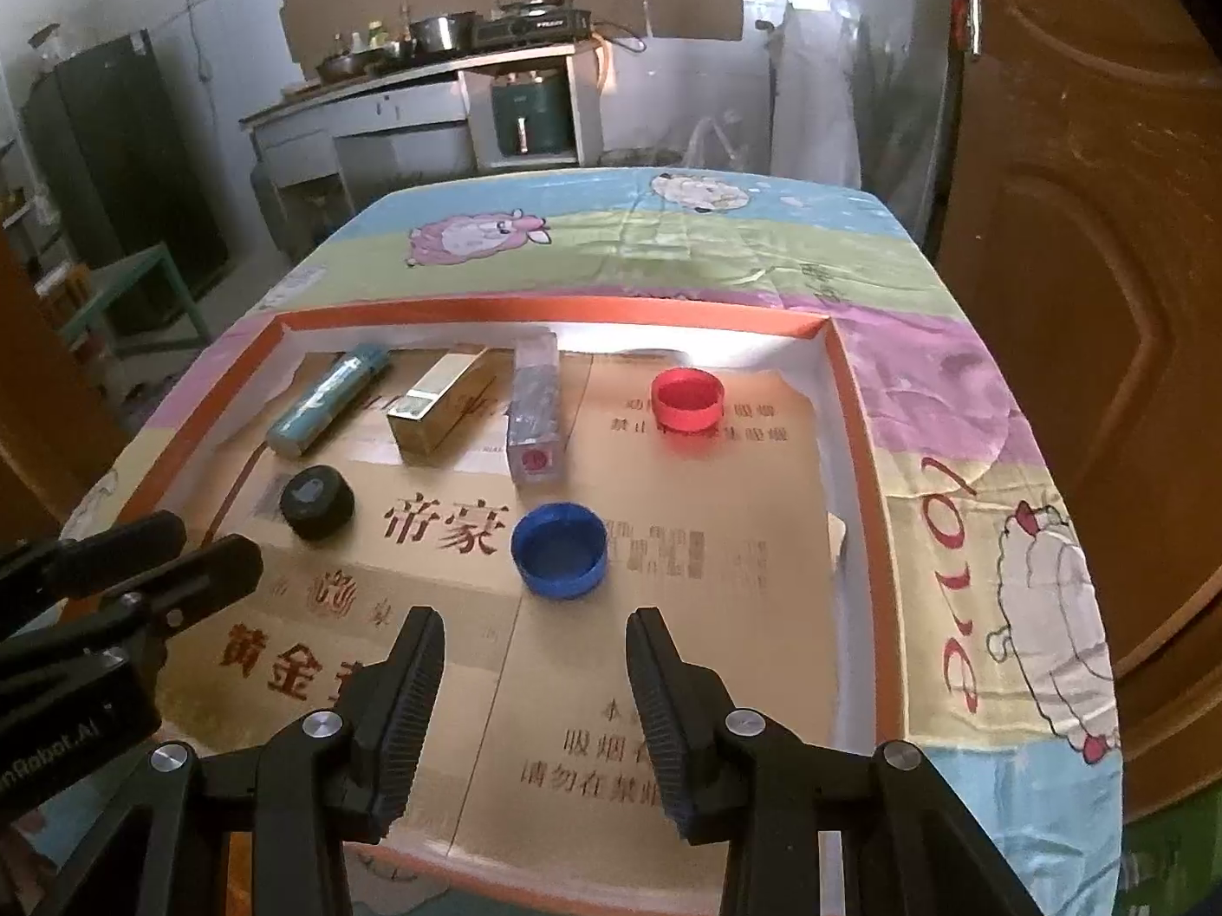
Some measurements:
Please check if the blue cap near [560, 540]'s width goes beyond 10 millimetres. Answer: yes
